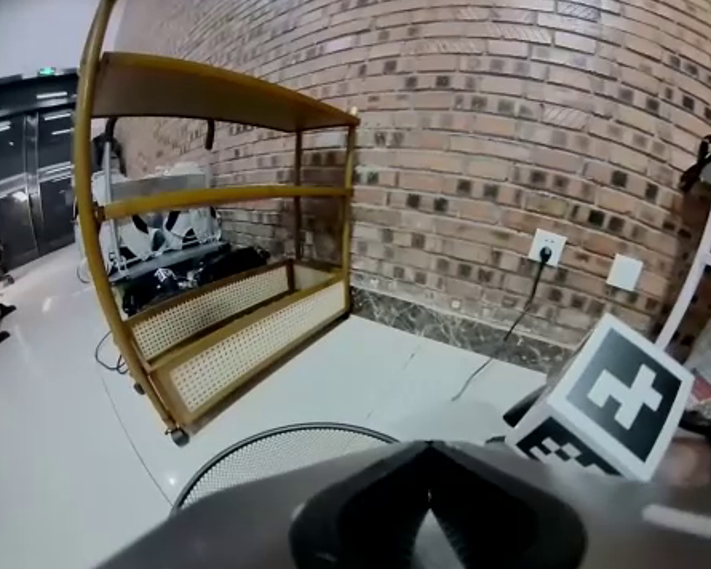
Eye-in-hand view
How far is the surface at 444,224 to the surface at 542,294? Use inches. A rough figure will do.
My estimate is 14 inches.
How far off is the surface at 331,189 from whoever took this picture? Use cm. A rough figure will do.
Somewhere near 67 centimetres.
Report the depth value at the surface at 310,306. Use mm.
Roughly 713 millimetres.
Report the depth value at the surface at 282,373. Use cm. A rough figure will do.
I'd estimate 63 centimetres.
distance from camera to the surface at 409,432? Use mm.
The camera is 442 millimetres from the surface at 409,432.
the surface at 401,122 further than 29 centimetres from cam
Yep.
